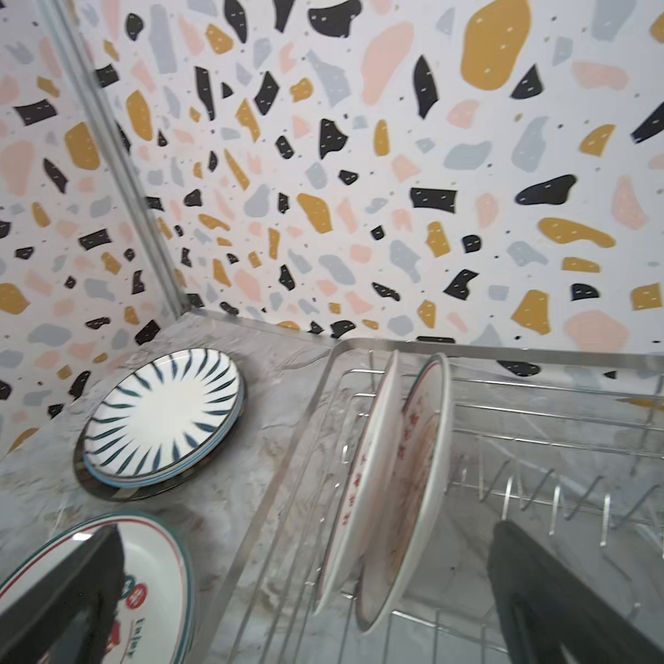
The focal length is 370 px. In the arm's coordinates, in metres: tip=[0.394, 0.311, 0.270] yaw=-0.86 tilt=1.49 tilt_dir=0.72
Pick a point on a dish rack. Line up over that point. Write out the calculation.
Dish rack: pixel (642, 476)
Where the gripper would land: below the picture
Error right in the picture ≈ 0.268 m
Error up in the picture ≈ 0.164 m
Picture right, in the arm's axes = (cos(yaw), sin(yaw)) = (cos(-0.86), sin(-0.86)) = (0.652, -0.758)
Picture up, in the arm's axes = (-sin(yaw), cos(yaw)) = (0.758, 0.652)
Move = error right × picture right + error up × picture up = 0.268 × (0.652, -0.758) + 0.164 × (0.758, 0.652) = (0.299, -0.096) m
New position = tip + move = (0.394, 0.311) + (0.299, -0.096) = (0.693, 0.215) m
Distance to move = √(0.299² + (-0.096)²) = 0.314 m
Lined up before the move (within 0.02 m)? 0.314 ≥ 0.02, so no
